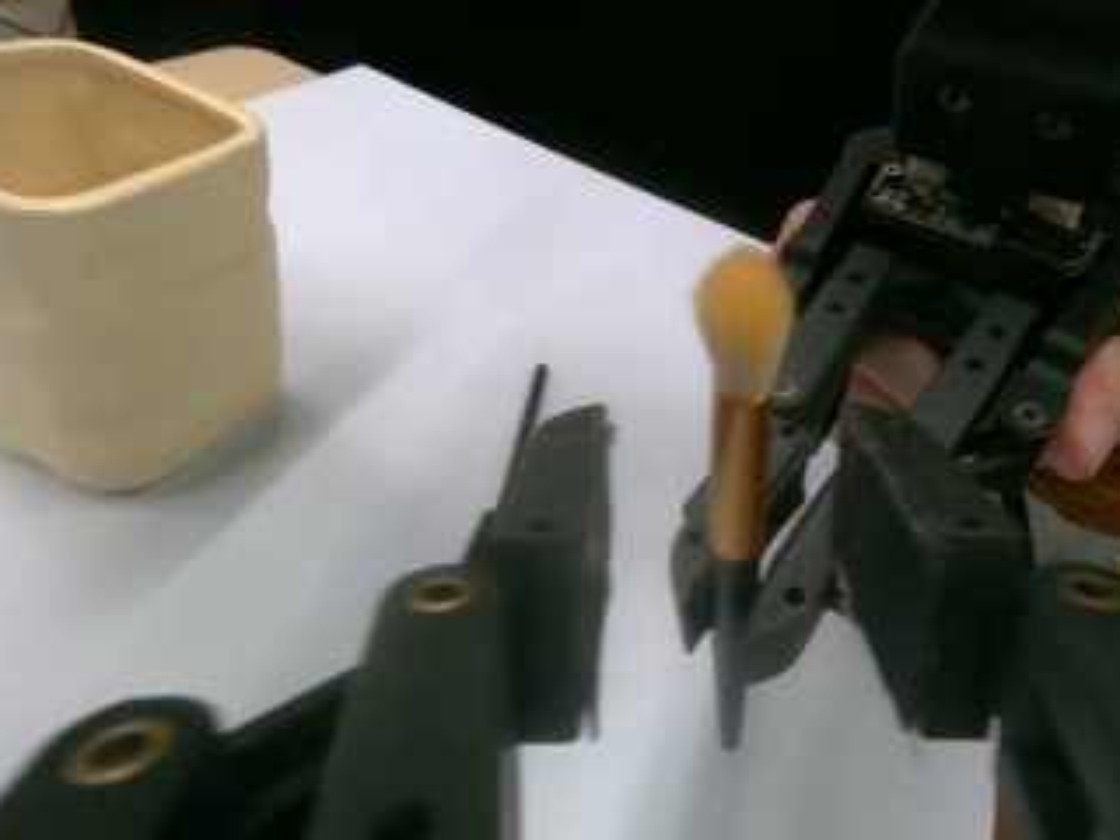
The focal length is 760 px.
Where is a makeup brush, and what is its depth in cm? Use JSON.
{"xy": [747, 299], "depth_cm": 6.6}
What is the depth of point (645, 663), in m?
0.259
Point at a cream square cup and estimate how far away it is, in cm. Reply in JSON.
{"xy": [96, 267], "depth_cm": 19.2}
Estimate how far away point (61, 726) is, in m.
0.198
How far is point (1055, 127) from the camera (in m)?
0.146
